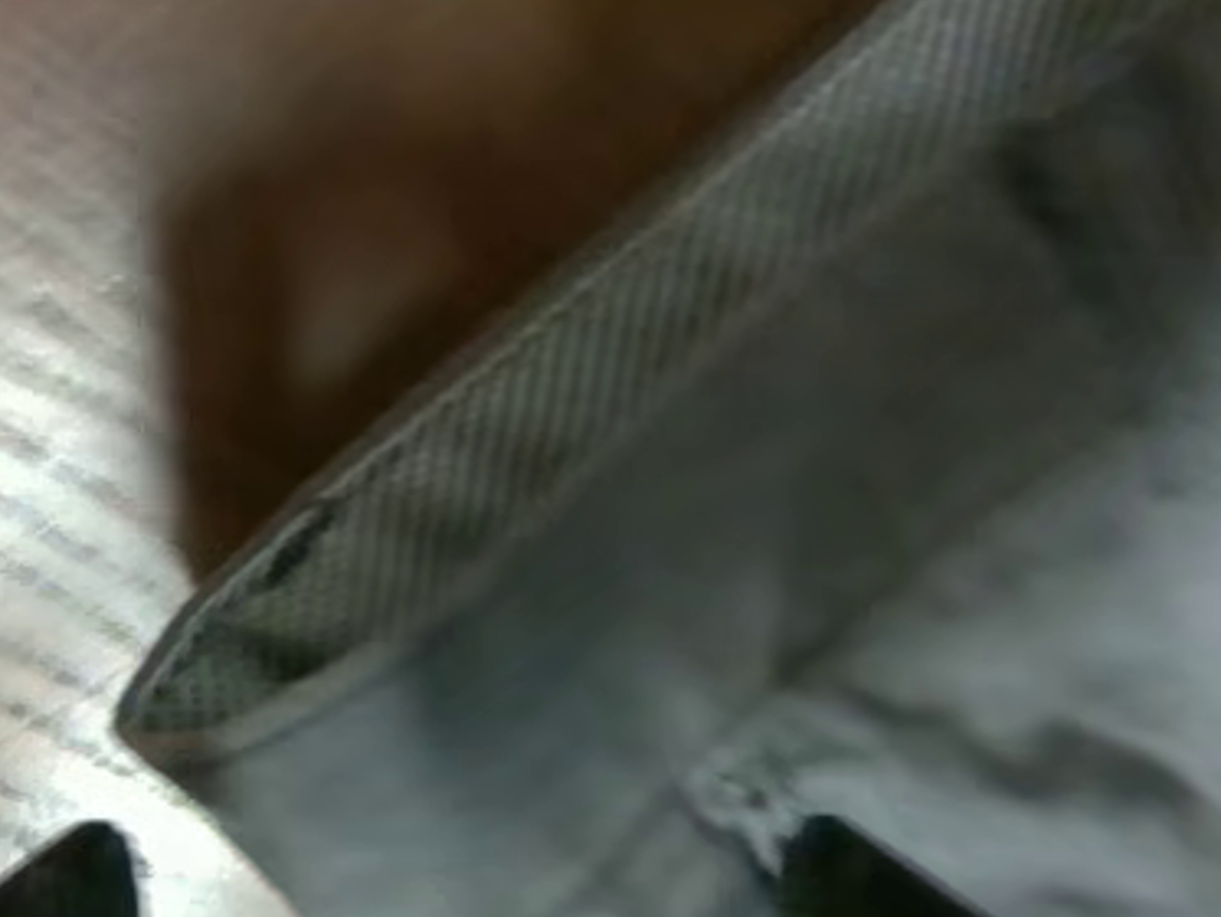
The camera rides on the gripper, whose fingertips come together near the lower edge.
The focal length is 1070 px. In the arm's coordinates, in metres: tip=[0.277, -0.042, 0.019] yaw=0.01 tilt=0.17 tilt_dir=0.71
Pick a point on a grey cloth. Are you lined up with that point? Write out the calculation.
Grey cloth: pixel (1036, 535)
Spot straight below the gripper: (447, 847)
Gap right in the image ≈ 0.066 m
Gap up in the image ≈ 0.022 m
Image right, in the arm's axes = (cos(yaw), sin(yaw)) = (cos(0.01), sin(0.01)) = (1.000, 0.010)
Image up, in the arm's axes = (-sin(yaw), cos(yaw)) = (-0.010, 1.000)
Move = gap right × image right + gap up × image up = 0.066 × (1.000, 0.010) + 0.022 × (-0.010, 1.000) = (0.066, 0.023) m
New position = tip + move = (0.277, -0.042) + (0.066, 0.023) = (0.343, -0.019) m
Distance to move = √(0.066² + 0.023²) = 0.070 m
Lined up (within 0.02 m)? 0.070 ≥ 0.02, so no
